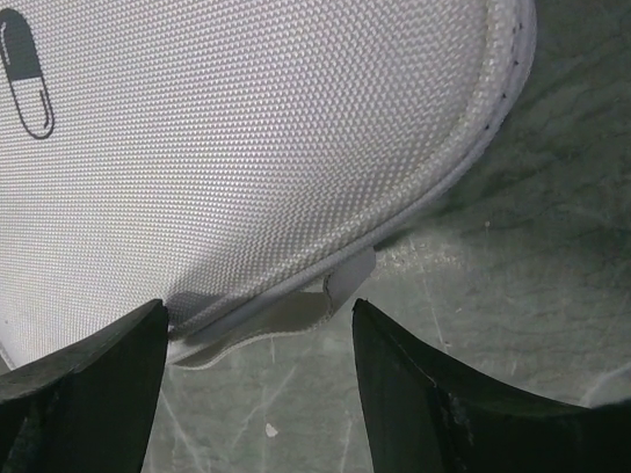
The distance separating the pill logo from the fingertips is five inches.
